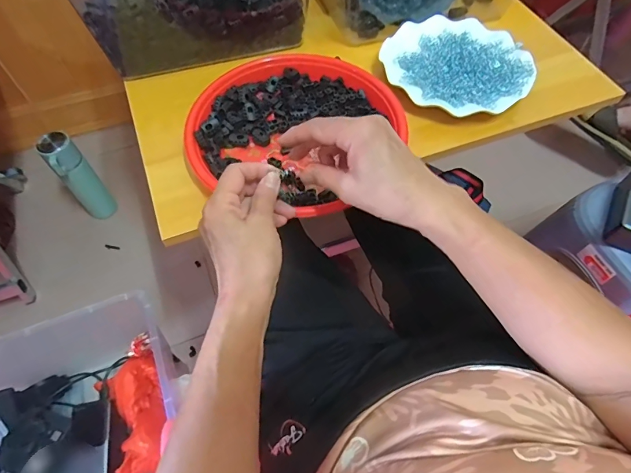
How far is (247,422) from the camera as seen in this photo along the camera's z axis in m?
0.279

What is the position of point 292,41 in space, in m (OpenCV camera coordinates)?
(-0.032, -0.266, 0.550)

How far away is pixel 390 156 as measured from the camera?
0.309 metres

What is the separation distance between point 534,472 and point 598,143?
3.516ft

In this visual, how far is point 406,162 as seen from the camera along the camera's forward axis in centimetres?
31.1

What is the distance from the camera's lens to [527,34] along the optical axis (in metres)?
0.588

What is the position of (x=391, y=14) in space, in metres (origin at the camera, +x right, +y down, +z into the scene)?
(0.112, -0.326, 0.590)

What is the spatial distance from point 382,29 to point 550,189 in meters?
0.877

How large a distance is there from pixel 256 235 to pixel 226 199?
0.134 ft

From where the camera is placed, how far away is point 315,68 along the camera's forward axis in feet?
1.691

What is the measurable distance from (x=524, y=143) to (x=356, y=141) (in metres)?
1.067

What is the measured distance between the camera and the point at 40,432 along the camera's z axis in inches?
20.94

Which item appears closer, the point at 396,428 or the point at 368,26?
the point at 396,428

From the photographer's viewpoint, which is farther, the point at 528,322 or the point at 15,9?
the point at 15,9

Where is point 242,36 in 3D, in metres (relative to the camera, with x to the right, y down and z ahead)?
(-0.094, -0.257, 0.516)

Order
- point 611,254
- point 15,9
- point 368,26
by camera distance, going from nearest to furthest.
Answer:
point 368,26
point 611,254
point 15,9

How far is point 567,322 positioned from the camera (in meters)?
0.300

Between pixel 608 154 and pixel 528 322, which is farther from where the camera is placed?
pixel 608 154

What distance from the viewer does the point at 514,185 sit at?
1236 mm

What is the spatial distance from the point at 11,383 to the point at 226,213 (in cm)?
51.2

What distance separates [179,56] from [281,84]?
5.52 inches

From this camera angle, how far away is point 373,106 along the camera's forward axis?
1.614 ft

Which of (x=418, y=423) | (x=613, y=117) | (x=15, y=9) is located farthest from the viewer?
(x=613, y=117)
